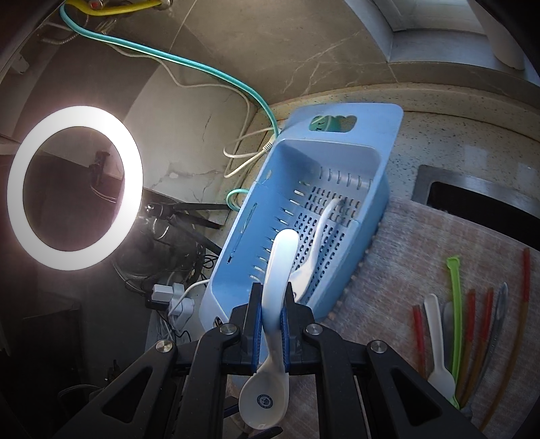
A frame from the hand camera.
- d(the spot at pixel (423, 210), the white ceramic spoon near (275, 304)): 174 mm.
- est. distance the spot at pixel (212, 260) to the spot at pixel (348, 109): 393 mm.
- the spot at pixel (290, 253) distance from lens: 96 mm.
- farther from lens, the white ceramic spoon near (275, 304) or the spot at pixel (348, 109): The spot at pixel (348, 109).
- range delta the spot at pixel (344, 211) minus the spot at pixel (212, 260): -187 mm.
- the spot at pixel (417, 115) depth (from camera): 212 mm.
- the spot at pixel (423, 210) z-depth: 167 mm.
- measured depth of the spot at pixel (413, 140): 216 mm.
